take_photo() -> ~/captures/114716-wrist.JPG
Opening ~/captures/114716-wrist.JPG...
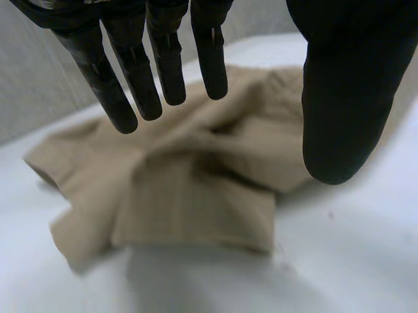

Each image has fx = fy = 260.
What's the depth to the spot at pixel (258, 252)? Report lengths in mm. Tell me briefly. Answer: Close to 185 mm.
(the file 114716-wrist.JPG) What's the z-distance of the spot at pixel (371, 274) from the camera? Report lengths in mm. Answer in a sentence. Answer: The spot at pixel (371, 274) sits about 153 mm away.
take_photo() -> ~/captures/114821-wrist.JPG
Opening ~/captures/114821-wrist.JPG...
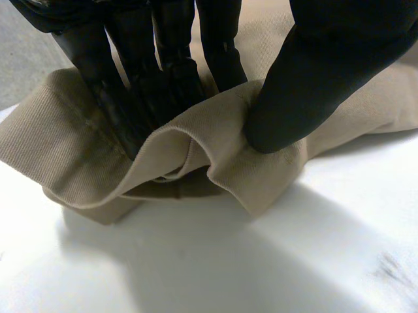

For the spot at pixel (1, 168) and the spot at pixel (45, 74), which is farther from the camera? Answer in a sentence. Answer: I'd go with the spot at pixel (45, 74).
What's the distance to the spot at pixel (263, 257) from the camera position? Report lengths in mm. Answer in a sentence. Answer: It's 169 mm away.
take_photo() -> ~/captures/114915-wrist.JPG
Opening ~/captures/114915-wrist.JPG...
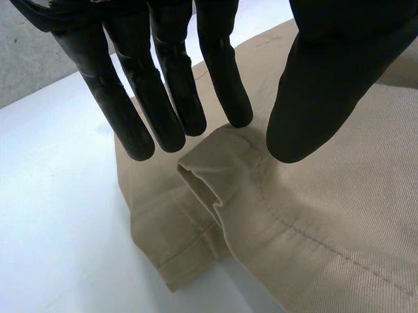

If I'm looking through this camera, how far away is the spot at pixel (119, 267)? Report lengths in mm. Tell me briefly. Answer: Looks like 183 mm.
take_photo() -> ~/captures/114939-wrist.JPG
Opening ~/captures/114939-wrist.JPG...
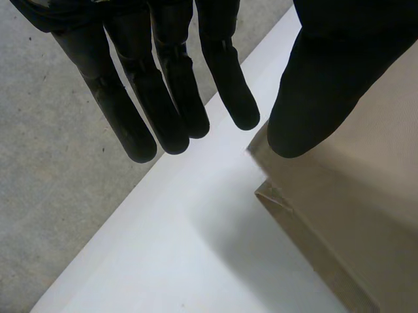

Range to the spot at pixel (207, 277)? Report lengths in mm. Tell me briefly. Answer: Depth: 195 mm.
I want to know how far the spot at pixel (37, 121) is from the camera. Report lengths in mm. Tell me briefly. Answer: Roughly 468 mm from the viewpoint.
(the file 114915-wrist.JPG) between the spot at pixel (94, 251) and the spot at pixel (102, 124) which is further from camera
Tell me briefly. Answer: the spot at pixel (102, 124)
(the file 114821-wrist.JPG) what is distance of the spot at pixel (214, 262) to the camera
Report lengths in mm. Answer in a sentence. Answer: Its depth is about 170 mm.
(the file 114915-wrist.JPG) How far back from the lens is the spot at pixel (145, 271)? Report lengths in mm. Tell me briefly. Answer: 174 mm.
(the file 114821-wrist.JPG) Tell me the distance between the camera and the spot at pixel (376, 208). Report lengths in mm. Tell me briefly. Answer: Estimated at 180 mm.
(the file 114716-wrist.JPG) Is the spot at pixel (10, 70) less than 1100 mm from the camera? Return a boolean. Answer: True
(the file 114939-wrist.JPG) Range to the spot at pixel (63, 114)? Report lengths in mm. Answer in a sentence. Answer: The spot at pixel (63, 114) sits about 483 mm away.
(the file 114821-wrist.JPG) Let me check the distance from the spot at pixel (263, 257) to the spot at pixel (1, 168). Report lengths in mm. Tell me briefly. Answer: Roughly 261 mm.
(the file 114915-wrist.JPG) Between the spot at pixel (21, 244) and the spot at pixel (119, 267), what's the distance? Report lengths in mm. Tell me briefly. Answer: About 111 mm.
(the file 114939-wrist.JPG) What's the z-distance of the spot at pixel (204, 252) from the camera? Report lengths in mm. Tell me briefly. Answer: Roughly 219 mm from the viewpoint.
